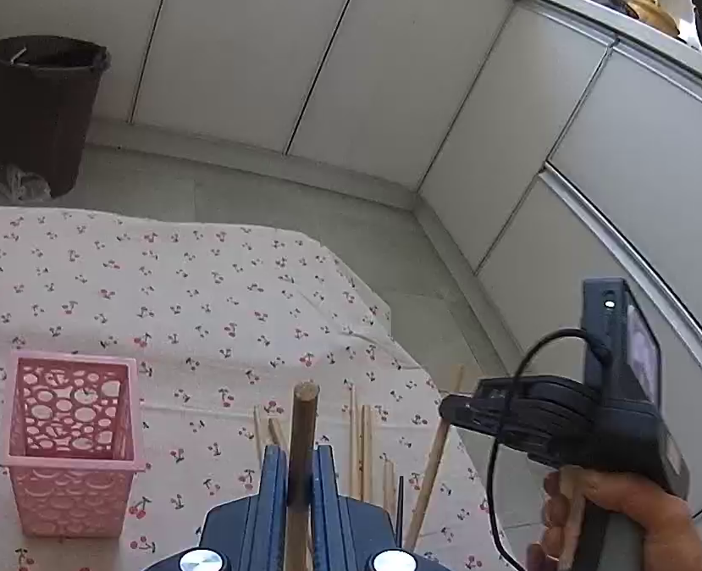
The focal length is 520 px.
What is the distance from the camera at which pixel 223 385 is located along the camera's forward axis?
0.424 meters

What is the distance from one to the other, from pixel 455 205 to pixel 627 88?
1.867 ft

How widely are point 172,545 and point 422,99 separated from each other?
1.228 m

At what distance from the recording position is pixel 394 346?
0.563 m

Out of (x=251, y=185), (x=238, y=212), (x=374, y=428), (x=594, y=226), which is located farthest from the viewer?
(x=251, y=185)

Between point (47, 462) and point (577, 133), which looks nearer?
point (47, 462)

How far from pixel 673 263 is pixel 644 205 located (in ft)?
0.400

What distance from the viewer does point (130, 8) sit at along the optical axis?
95.1 centimetres

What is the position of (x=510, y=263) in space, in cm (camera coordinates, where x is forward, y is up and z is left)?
(110.9, 5.1, -34.9)

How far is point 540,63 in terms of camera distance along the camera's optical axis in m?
1.074

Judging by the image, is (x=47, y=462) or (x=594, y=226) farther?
(x=594, y=226)

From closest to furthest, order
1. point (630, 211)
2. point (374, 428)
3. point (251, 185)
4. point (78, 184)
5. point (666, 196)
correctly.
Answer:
point (374, 428)
point (666, 196)
point (630, 211)
point (78, 184)
point (251, 185)

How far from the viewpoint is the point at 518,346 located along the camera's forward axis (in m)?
1.057

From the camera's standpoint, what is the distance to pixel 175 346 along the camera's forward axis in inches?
16.81

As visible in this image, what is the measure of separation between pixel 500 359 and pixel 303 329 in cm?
73.7

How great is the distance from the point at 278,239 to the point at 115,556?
0.426 metres

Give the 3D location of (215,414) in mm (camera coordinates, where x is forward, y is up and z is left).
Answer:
(399, -103, 108)

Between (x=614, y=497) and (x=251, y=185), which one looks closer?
(x=614, y=497)

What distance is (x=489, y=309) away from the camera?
1.174 meters

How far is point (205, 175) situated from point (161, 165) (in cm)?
11.3

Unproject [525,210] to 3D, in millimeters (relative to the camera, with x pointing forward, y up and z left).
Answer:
(1084, 166, -379)

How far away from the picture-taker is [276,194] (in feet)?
4.300

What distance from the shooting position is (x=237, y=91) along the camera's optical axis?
3.805ft
